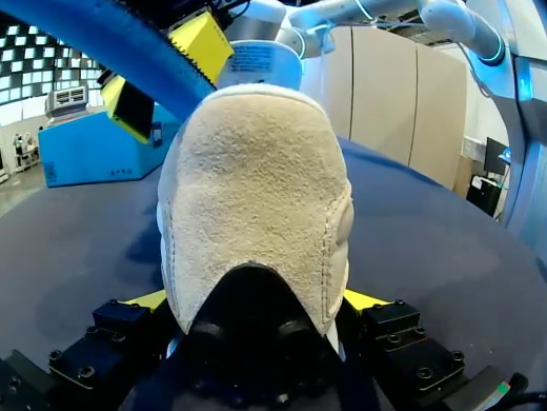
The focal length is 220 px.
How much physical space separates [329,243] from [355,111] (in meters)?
2.31

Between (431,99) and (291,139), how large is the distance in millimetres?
2810

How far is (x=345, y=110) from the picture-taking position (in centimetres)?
201.6

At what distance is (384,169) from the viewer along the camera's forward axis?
0.48 metres

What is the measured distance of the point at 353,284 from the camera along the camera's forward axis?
154mm

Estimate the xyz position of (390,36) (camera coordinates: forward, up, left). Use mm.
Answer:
(1620, 1798, -1302)

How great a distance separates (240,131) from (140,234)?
0.19m

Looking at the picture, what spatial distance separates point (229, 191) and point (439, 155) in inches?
115.04

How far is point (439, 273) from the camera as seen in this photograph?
156mm

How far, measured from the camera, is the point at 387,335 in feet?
0.22

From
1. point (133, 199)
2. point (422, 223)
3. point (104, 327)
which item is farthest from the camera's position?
point (133, 199)

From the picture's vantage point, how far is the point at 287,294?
2.69 inches

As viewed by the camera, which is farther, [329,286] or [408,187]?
[408,187]

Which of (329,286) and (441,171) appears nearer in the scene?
(329,286)

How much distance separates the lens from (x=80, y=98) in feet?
6.18

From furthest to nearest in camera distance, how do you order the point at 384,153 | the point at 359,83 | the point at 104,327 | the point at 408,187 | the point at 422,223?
the point at 384,153, the point at 359,83, the point at 408,187, the point at 422,223, the point at 104,327

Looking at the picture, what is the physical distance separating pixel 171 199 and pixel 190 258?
23mm

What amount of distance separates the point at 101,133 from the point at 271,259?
42.2 centimetres

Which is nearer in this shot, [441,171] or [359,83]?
[359,83]

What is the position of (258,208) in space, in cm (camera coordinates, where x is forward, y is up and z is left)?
(7.3, -0.1, 0.5)

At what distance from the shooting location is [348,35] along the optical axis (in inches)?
65.89

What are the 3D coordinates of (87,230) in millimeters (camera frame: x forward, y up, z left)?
(194, -29, 218)

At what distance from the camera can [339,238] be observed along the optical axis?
0.267 feet
